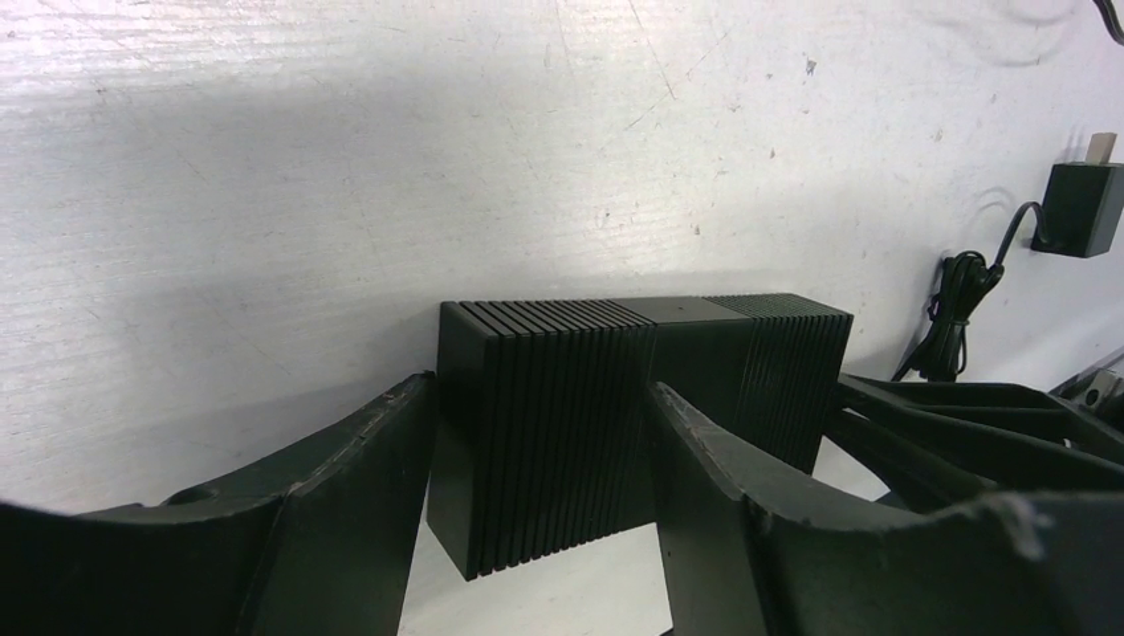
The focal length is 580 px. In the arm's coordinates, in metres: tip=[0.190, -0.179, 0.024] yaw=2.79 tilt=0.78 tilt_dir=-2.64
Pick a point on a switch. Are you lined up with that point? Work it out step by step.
Switch: at (570, 347)
Spot straight below the gripper: (539, 390)
Offset right in the picture ≈ 0.003 m
Offset up in the picture ≈ 0.014 m
Picture right, in the arm's axes = (cos(yaw), sin(yaw)) = (cos(2.79), sin(2.79)) = (-0.939, 0.344)
Picture up, in the arm's axes = (-sin(yaw), cos(yaw)) = (-0.344, -0.939)
Move = offset right × picture right + offset up × picture up = 0.003 × (-0.939, 0.344) + 0.014 × (-0.344, -0.939) = (-0.008, -0.012) m
Target = tip + move = (0.190, -0.179) + (-0.008, -0.012) = (0.182, -0.191) m
Distance to move = √((-0.008)² + (-0.012)²) = 0.014 m
Lined up (within 0.02 m)? 0.014 < 0.02, so yes
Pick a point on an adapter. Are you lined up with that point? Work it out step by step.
Adapter: at (1080, 210)
Spot straight below the gripper: (539, 390)
Offset right in the picture ≈ 0.339 m
Offset up in the picture ≈ 0.024 m
Picture right, in the arm's axes = (cos(yaw), sin(yaw)) = (cos(2.79), sin(2.79)) = (-0.939, 0.344)
Picture up, in the arm's axes = (-sin(yaw), cos(yaw)) = (-0.344, -0.939)
Move = offset right × picture right + offset up × picture up = 0.339 × (-0.939, 0.344) + 0.024 × (-0.344, -0.939) = (-0.327, 0.094) m
Target = tip + move = (0.190, -0.179) + (-0.327, 0.094) = (-0.137, -0.085) m
Distance to move = √((-0.327)² + 0.094²) = 0.340 m
Lined up (within 0.02 m)? 0.340 ≥ 0.02, so no
